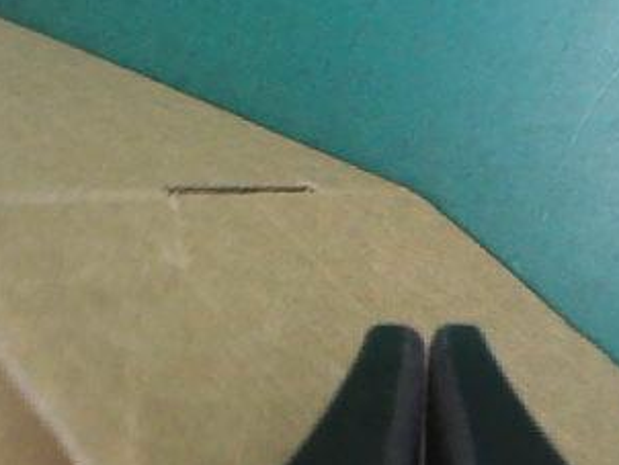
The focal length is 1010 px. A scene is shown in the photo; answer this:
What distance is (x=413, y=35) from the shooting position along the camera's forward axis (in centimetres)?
29.1

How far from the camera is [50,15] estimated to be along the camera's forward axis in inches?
13.68

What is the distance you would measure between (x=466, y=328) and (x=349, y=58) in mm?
192

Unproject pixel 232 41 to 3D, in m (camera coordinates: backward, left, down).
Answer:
(-0.317, 0.024, -0.060)

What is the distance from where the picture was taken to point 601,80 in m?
0.268

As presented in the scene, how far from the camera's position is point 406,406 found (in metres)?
0.100

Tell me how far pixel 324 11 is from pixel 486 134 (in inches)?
2.51

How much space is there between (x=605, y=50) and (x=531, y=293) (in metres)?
0.070

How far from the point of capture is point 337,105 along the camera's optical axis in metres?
0.302

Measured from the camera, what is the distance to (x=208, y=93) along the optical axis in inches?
12.64

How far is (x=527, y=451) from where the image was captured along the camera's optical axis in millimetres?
90

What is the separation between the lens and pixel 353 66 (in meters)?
0.300

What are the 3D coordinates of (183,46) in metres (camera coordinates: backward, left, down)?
(-0.325, 0.040, -0.060)

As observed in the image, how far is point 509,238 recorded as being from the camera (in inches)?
11.05

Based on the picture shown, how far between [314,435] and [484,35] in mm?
207

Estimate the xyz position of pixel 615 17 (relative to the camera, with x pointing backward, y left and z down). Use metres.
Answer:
(-0.265, -0.083, -0.058)
